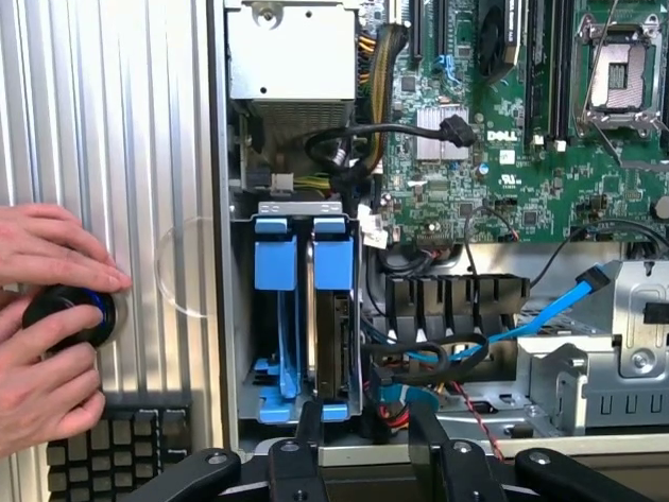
est. distance the point at 341,240 to the point at 73,444 (meters) = 0.31
measured depth of the point at 73,444 (meters) = 0.36
measured depth of the point at 341,240 (meters) = 0.23
